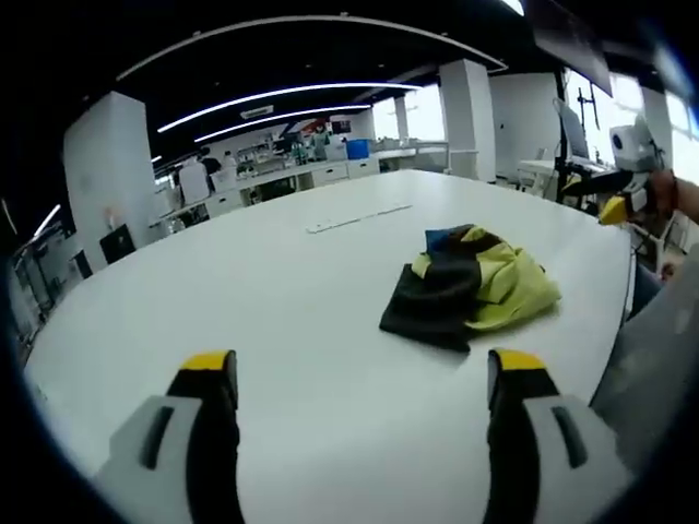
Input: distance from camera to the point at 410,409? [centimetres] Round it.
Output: That's 16cm.
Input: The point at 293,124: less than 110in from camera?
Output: No.
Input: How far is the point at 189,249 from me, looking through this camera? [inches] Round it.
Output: 24in.
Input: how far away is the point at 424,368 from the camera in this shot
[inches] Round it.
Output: Its depth is about 8in.
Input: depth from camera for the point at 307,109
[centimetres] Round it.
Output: Its depth is about 571cm.
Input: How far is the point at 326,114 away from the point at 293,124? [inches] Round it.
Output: They're about 41in apart.
